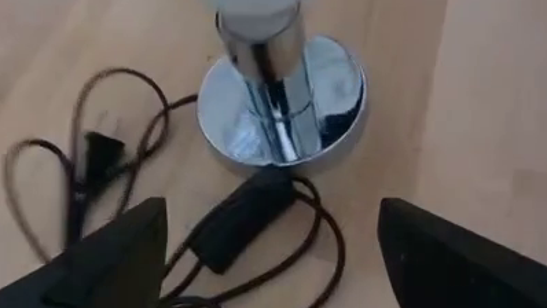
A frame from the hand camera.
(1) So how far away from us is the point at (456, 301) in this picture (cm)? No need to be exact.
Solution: 8
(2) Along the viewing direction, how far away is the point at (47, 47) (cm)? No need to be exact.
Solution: 34
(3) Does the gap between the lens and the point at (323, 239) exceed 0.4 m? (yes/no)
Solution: no
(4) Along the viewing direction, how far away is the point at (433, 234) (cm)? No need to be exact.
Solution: 9
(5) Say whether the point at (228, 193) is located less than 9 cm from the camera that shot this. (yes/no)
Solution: no
